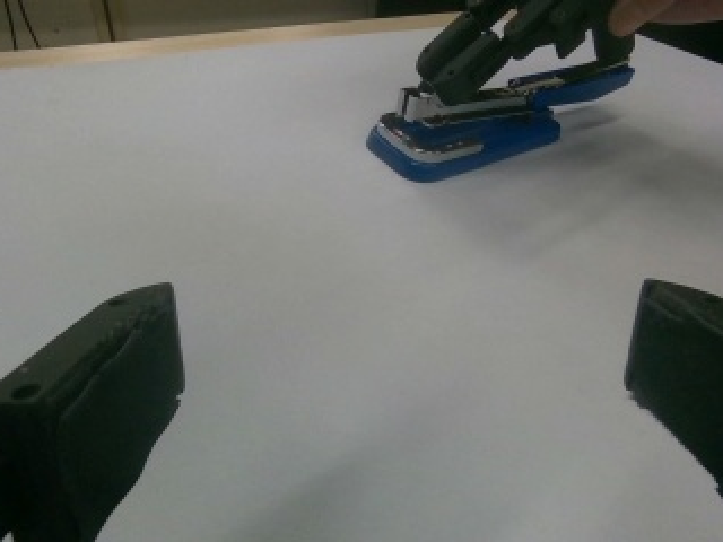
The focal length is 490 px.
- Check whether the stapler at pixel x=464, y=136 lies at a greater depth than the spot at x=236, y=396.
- yes
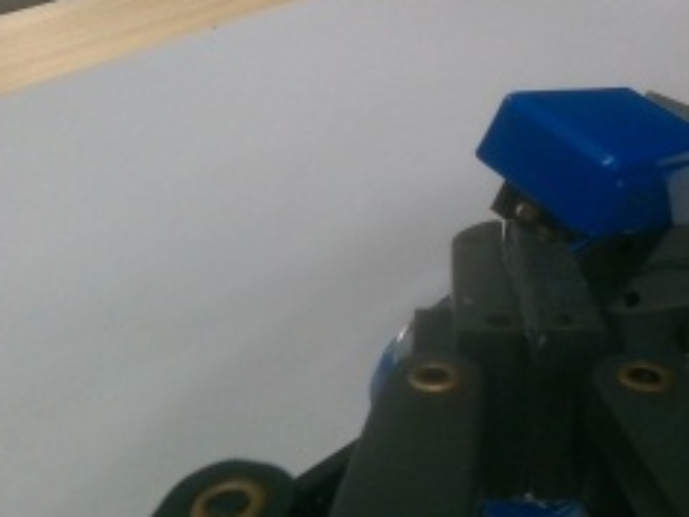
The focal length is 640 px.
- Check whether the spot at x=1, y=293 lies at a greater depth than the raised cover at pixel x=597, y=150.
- yes
